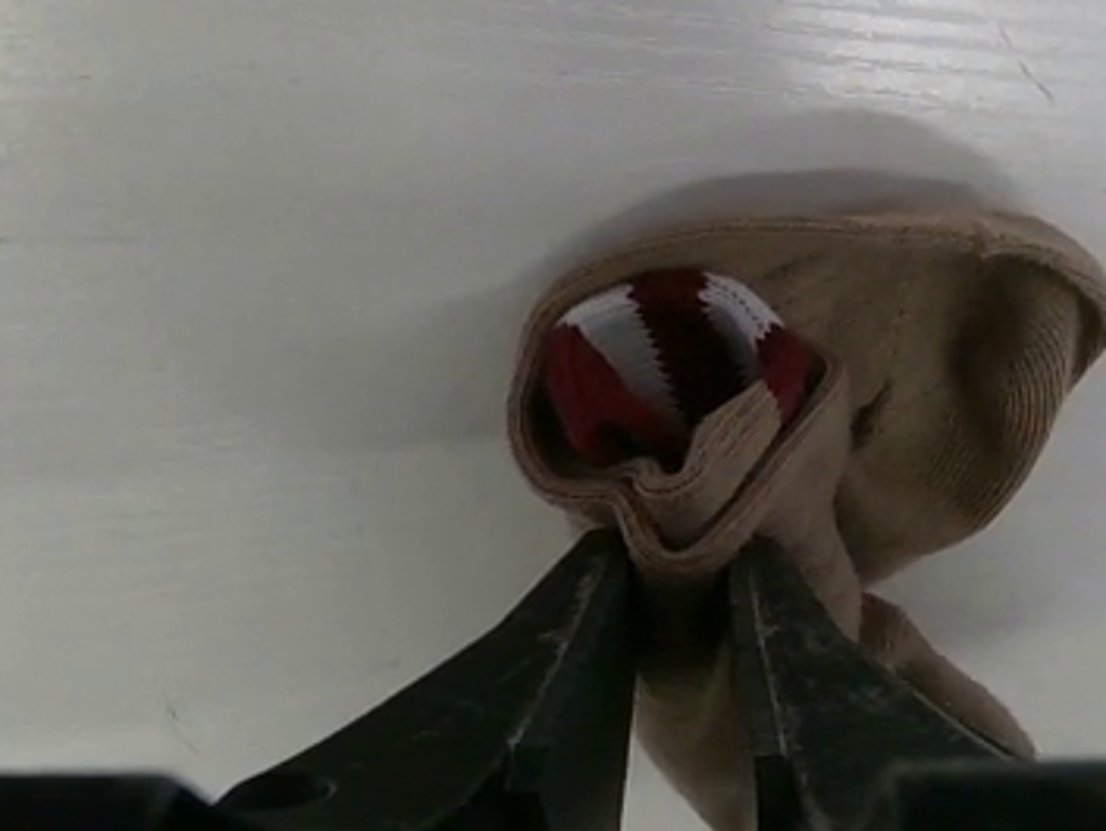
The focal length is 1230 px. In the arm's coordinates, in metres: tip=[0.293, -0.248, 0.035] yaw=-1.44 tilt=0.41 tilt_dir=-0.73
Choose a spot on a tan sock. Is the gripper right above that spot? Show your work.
Tan sock: pixel (954, 324)
Spot straight below the gripper: (681, 555)
Error right in the picture: about 0.043 m
Error up in the picture: about 0.015 m
Picture right, in the arm's axes = (cos(yaw), sin(yaw)) = (cos(-1.44), sin(-1.44)) = (0.130, -0.991)
Picture up, in the arm's axes = (-sin(yaw), cos(yaw)) = (0.991, 0.130)
Move = error right * picture right + error up * picture up = 0.043 * (0.130, -0.991) + 0.015 * (0.991, 0.130) = (0.020, -0.041) m
New position = tip + move = (0.293, -0.248) + (0.020, -0.041) = (0.313, -0.289) m
Distance to move = sqrt(0.020^2 + (-0.041)^2) = 0.046 m
Lined up (within 0.02 m)? 0.046 >= 0.02, so no
